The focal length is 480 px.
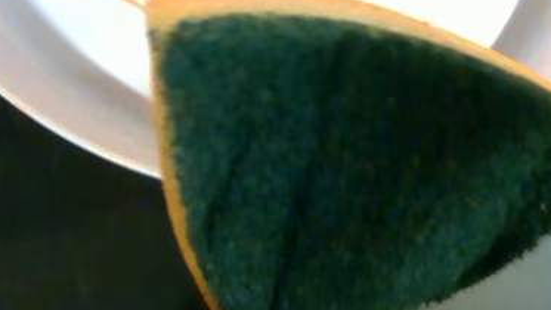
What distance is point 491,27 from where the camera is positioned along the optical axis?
135mm

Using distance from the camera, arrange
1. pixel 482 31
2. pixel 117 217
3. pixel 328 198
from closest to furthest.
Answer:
pixel 328 198 < pixel 117 217 < pixel 482 31

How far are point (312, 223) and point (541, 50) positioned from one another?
0.322 ft

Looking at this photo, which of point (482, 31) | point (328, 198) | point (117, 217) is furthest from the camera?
point (482, 31)

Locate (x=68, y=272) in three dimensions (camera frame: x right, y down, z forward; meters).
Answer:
(-0.046, 0.026, 0.108)

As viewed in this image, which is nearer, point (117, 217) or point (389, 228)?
point (389, 228)

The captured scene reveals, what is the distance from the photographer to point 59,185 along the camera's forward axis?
0.115 metres

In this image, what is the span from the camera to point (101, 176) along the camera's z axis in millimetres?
117

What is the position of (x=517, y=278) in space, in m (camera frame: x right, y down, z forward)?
(0.062, 0.032, 0.118)

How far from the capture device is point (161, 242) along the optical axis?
113 mm

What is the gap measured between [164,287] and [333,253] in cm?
6.1

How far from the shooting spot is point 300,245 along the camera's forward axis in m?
0.061

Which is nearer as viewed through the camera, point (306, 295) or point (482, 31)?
point (306, 295)

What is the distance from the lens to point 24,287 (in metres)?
0.106

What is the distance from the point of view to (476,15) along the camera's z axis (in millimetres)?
136

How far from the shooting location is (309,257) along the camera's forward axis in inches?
2.42

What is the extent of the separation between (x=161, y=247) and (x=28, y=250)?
0.029 meters

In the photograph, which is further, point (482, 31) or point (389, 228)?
point (482, 31)

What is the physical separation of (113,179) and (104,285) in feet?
0.082

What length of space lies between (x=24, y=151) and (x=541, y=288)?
0.133 metres

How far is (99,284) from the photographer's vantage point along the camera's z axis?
0.355 ft

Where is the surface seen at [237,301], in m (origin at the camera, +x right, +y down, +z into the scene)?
(-0.005, 0.020, 0.064)
